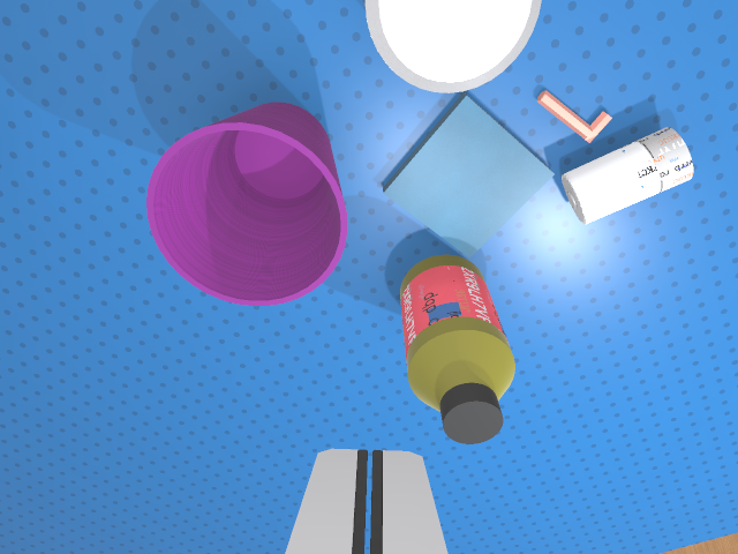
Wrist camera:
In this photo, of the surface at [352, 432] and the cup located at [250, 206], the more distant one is the surface at [352, 432].
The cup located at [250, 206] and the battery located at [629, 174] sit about 8.5 in from each other.
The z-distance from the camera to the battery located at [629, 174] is 11.2 in.
